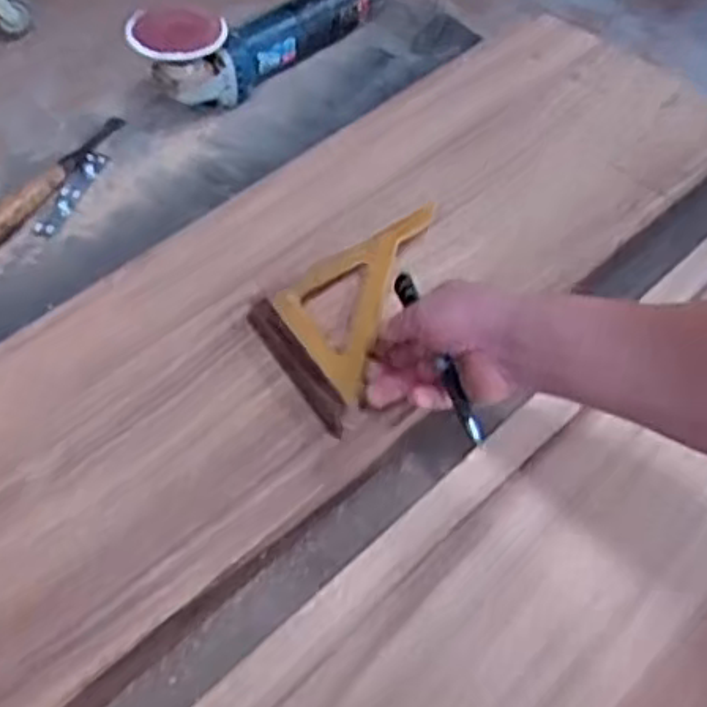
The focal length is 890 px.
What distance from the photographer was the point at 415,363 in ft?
2.19

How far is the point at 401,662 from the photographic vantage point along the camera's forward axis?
0.54 metres

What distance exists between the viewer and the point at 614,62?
0.91 meters

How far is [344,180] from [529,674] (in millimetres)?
448

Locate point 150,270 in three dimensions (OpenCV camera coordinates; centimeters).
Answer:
(-17.1, -7.0, 75.3)

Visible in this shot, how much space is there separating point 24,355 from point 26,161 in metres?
0.28

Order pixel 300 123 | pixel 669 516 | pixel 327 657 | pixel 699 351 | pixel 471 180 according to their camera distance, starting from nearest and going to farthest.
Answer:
pixel 699 351, pixel 327 657, pixel 669 516, pixel 471 180, pixel 300 123

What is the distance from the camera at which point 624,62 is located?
3.007 feet

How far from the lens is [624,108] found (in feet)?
2.86

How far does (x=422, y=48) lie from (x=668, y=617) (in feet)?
2.25

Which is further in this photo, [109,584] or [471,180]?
[471,180]

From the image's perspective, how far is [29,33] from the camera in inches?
88.94

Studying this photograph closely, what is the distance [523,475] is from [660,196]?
0.31 metres

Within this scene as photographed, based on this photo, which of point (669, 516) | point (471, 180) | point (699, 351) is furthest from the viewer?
point (471, 180)

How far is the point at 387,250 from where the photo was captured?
2.448 feet

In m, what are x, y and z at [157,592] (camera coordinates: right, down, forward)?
(-0.128, 0.156, 0.577)

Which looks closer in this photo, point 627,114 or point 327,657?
point 327,657

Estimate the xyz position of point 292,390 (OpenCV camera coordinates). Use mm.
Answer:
(-46, 28, 670)

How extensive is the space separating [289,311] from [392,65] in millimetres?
419

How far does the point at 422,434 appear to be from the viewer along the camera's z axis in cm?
68.1

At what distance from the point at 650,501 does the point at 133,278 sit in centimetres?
44.6

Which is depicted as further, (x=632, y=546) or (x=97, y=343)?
(x=97, y=343)

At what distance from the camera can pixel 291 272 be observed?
0.74 meters
